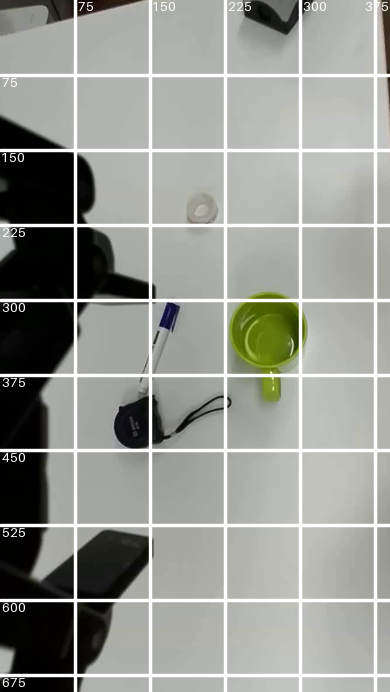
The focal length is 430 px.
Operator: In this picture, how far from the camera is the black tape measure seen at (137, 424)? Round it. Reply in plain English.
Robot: The black tape measure seen at (137, 424) sits about 22 inches away.
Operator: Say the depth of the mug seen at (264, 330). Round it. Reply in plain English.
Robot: Roughly 22 inches.
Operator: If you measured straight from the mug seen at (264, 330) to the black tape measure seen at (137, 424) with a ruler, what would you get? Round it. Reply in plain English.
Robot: roughly 8 inches
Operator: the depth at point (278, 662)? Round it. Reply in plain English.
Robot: 20 inches or so.
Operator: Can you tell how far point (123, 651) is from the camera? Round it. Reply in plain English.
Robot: I'd say 22 inches.
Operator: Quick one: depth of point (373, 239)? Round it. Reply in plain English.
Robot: The camera is 22 inches from point (373, 239).
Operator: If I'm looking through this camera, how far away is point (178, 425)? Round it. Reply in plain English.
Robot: Approximately 23 inches.
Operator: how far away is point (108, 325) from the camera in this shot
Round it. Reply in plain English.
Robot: 25 inches, roughly.
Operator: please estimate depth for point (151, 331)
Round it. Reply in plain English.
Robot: Around 24 inches.
